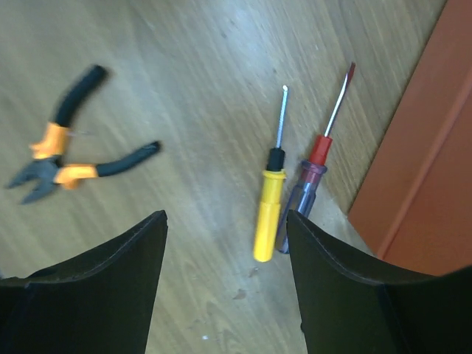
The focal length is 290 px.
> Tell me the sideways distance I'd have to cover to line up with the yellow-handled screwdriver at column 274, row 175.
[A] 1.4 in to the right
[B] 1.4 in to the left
[A] 1.4 in to the right
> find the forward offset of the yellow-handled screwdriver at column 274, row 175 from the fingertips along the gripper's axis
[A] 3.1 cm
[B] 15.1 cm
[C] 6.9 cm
[C] 6.9 cm
